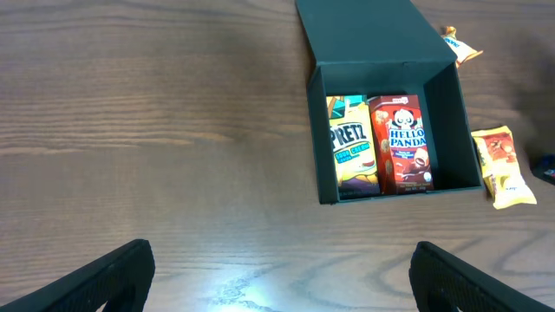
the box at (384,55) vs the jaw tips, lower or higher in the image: higher
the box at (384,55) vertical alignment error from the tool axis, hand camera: 2.7 cm up
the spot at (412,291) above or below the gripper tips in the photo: below
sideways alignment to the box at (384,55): 14.3 cm right
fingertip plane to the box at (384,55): 33.5 cm
